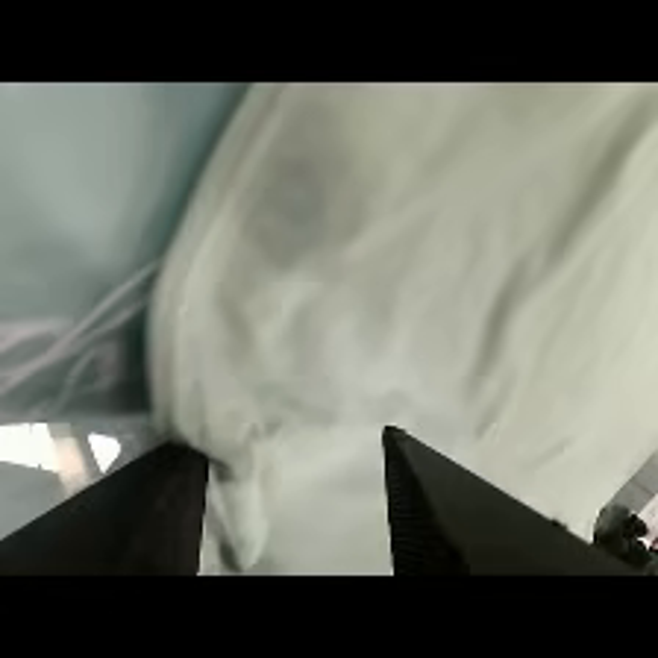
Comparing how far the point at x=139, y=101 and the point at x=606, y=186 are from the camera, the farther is the point at x=606, y=186.
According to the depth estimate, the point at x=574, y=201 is 0.218 metres from the camera.
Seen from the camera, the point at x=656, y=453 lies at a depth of 0.480 metres.
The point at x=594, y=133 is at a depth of 0.201 metres.
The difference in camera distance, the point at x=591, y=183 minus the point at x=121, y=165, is 0.098 metres.
